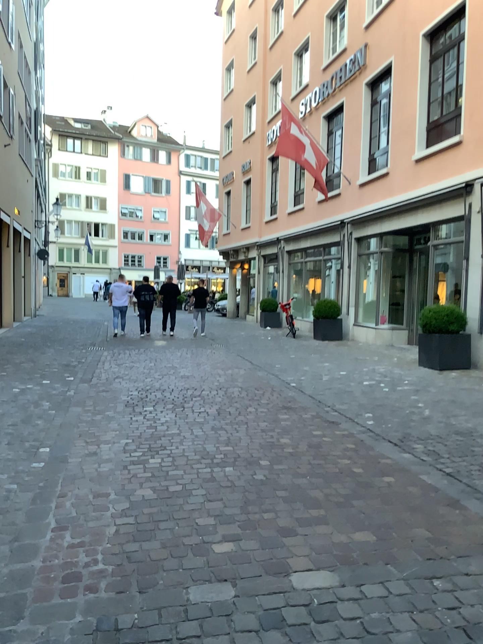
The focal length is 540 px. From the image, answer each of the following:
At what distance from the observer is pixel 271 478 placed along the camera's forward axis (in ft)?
12.0

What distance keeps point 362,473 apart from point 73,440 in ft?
7.88

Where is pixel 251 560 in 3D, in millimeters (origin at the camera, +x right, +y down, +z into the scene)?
(52, 1158, 2521)

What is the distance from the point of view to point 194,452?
422cm

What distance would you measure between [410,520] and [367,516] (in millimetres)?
234

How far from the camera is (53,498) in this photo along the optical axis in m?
3.32

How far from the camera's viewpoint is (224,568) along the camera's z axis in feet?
8.06

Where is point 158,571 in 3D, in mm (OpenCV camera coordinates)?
(-375, 1170, 2447)

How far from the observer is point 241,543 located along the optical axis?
8.84ft

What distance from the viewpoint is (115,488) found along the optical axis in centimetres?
345

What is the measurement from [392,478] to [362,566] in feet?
4.35

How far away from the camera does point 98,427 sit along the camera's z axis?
4930mm

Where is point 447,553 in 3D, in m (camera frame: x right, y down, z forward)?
(1.02, 1.17, 2.63)

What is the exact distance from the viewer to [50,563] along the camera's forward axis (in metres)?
2.54

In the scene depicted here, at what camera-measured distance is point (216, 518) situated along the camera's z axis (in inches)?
118
